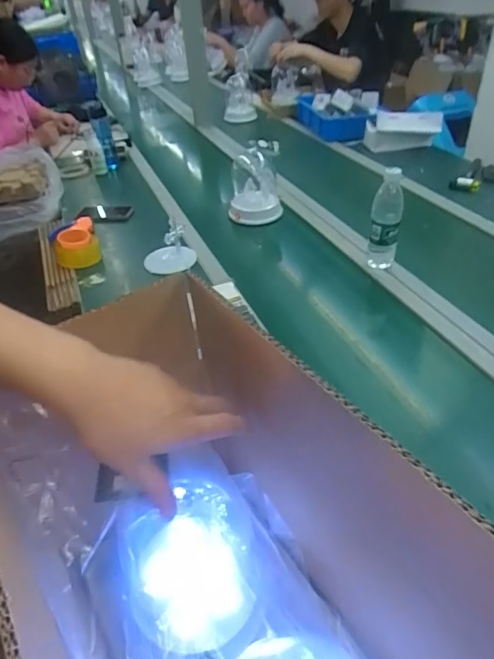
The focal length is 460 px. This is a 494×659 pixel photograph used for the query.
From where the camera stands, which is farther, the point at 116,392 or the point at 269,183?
the point at 269,183

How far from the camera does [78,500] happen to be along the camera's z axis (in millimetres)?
389

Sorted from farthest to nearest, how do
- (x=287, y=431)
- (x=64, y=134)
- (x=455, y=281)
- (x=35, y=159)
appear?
(x=64, y=134) → (x=35, y=159) → (x=455, y=281) → (x=287, y=431)

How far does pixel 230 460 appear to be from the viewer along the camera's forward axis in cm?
51.2

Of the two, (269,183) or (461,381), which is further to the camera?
(269,183)

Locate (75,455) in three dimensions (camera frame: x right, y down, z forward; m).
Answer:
(-0.146, 0.107, 0.394)

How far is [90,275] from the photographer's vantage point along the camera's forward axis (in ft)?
3.74

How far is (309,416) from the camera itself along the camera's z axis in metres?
0.50

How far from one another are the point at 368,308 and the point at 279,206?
0.40 meters

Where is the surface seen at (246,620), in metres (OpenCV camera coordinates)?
(-0.001, 0.290, 0.461)

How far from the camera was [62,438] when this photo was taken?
0.39 meters

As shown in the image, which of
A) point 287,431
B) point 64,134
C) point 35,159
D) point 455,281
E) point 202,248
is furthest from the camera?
point 64,134

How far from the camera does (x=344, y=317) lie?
50.58 inches

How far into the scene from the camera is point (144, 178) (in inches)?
63.85

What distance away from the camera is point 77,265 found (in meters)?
1.16

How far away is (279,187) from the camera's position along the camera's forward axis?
138.6 centimetres

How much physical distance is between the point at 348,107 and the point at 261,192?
0.94 m

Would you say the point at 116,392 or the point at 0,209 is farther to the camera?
the point at 0,209

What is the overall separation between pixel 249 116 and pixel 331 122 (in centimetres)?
55.1

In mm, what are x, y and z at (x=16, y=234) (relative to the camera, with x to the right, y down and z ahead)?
(-741, -305, 1487)

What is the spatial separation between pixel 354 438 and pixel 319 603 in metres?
0.17

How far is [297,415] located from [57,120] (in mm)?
2068

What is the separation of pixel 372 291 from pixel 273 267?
1.139ft
